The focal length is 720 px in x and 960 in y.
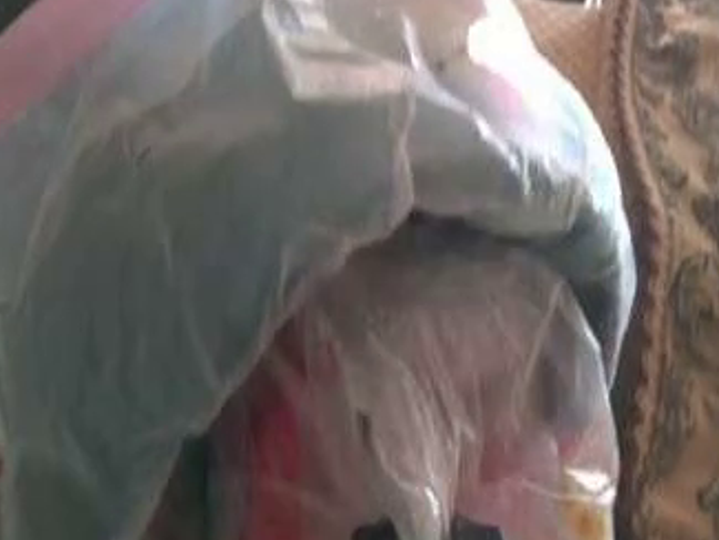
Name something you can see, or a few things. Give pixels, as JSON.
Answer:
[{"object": "pink bag", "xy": [412, 379]}, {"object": "crumpled liner", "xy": [228, 147]}]

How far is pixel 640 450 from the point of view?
464mm

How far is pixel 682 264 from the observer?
54.2 centimetres

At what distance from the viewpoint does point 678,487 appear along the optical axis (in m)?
0.46

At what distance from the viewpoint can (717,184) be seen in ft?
2.04

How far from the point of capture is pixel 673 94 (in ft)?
2.29

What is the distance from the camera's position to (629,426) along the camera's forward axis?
0.49 m
